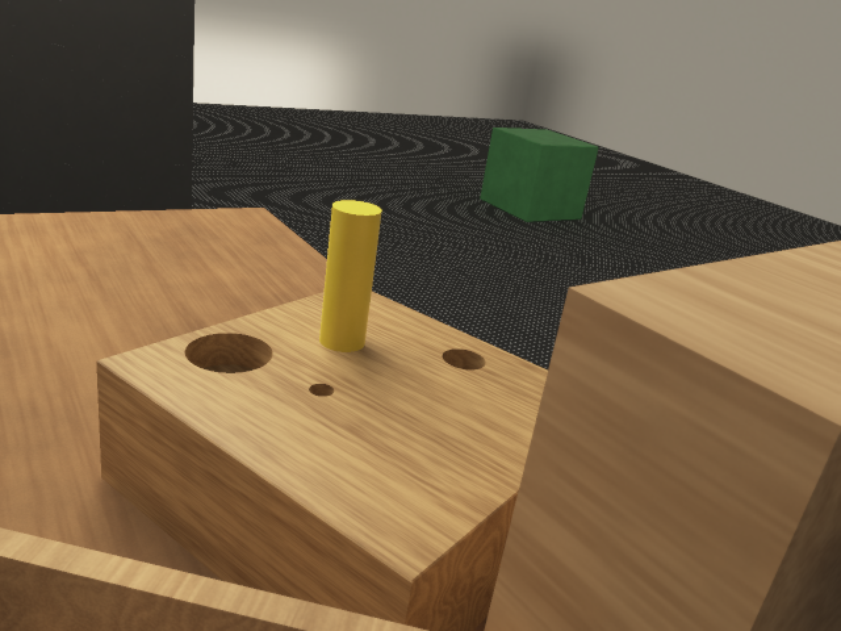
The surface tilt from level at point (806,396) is 0°.
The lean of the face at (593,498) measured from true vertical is 0°.
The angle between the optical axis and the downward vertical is 66°.
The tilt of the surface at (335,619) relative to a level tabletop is 0°.
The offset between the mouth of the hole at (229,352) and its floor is 1.5 cm.
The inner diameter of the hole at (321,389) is 0.9 cm.
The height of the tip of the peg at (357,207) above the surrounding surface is 5.9 cm.
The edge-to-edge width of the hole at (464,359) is 1.9 cm.
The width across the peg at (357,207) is 1.9 cm.
